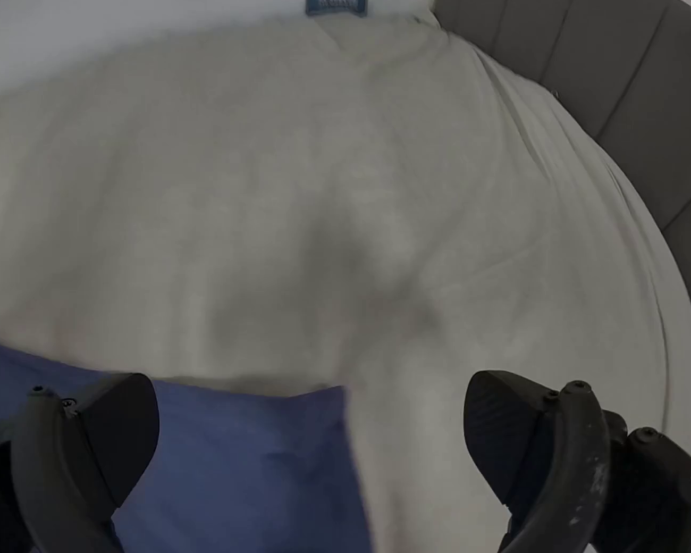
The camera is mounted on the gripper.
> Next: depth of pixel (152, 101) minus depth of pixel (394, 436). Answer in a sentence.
My estimate is 14.2 cm.
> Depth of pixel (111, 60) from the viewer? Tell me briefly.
42.9 cm, roughly.
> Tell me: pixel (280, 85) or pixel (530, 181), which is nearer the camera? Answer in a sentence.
It's pixel (530, 181).
